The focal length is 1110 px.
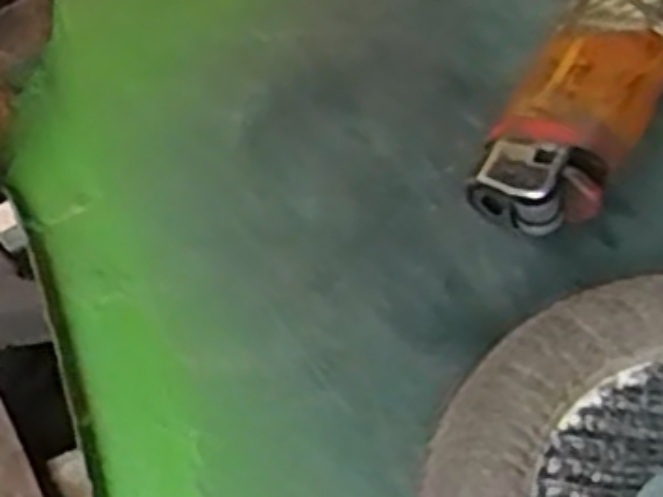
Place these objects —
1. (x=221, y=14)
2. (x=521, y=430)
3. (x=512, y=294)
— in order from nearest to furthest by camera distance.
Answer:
(x=521, y=430), (x=512, y=294), (x=221, y=14)

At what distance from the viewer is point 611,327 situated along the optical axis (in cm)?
17.5

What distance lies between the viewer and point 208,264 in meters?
0.202

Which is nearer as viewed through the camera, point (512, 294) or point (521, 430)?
point (521, 430)

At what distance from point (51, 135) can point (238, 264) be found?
0.087 metres

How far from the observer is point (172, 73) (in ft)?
0.753

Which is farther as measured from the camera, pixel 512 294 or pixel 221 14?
pixel 221 14

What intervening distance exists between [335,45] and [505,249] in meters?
0.061

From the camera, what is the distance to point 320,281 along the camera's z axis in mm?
196

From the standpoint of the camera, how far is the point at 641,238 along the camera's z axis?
20.0cm

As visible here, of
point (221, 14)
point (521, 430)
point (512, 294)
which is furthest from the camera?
point (221, 14)

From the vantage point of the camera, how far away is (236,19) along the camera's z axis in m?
0.238

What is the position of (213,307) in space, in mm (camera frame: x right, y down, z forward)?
(-21, 10, 196)

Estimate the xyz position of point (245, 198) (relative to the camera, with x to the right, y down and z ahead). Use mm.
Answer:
(-16, -9, 207)

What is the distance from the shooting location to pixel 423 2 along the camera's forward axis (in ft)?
0.781

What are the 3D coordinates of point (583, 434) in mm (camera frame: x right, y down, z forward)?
(38, 28, 171)

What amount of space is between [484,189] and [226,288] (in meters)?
0.048

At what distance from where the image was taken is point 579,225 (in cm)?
19.6

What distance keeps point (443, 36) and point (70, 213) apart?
9.5cm

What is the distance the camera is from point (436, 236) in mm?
200

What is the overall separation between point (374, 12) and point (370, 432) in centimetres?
9.9

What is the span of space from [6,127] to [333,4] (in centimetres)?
8.9
